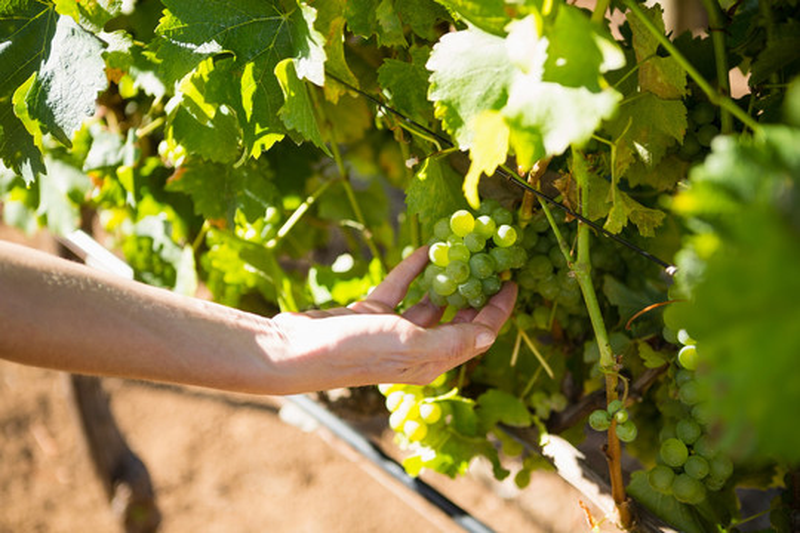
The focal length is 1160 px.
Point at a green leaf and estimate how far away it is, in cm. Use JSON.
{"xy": [67, 80], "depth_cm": 89.0}
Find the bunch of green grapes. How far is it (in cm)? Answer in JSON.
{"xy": [689, 440], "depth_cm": 84.5}
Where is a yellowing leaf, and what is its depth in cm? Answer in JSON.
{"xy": [485, 151], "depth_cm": 69.7}
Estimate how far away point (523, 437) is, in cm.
102.9
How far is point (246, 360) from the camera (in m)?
0.81
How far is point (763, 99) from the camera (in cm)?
86.4
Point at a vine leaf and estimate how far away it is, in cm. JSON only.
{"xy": [526, 83], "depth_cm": 68.7}
